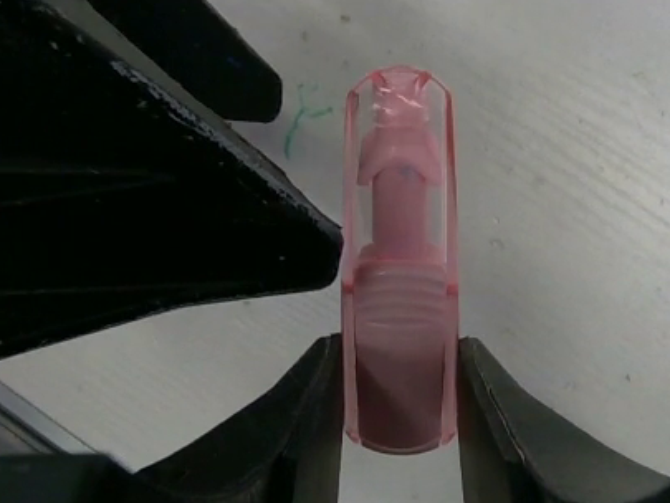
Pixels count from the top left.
Input: the depth at point 427,363? Use cm. Just the number.
Output: 14.1
Input: the depth at point 472,300? Use cm. Just the number.
Output: 21.9
Input: the depth at point 376,219? Use cm. Just the number.
Output: 13.1
Input: the depth at point 396,91? Use cm. Just the number.
Output: 12.3
Input: the depth at point 639,191? Use cm. Just the number.
Output: 20.4
Input: the depth at point 430,487? Use cm. Just the number.
Output: 22.5
Input: Point 559,249 — depth? Use cm. Just the number.
Output: 21.1
Input: What is the direct line distance between point 639,191 and point 427,363? Use cm. Just the number.
Output: 11.0
